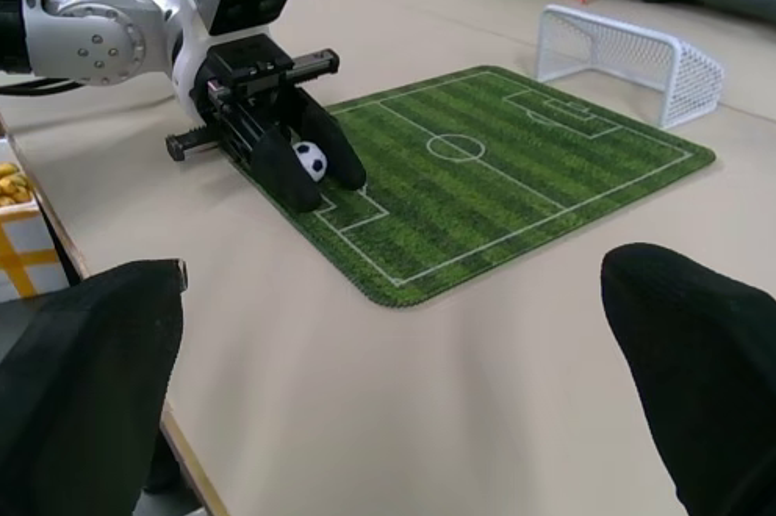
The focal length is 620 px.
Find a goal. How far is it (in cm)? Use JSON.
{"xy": [629, 60], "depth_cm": 42.7}
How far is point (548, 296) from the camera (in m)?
0.256
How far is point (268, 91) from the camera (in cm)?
34.8
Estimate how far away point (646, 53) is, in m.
0.398
